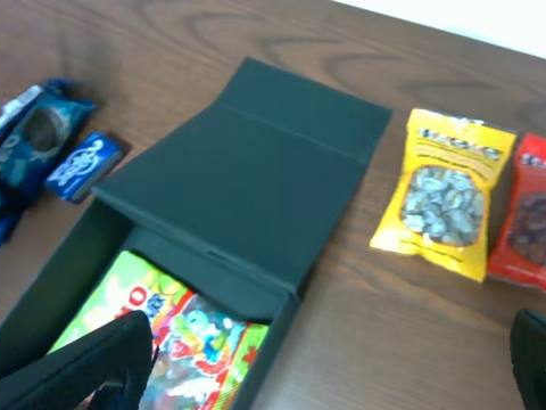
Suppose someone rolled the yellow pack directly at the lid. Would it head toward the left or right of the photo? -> Left.
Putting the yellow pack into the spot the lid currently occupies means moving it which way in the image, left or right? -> Left.
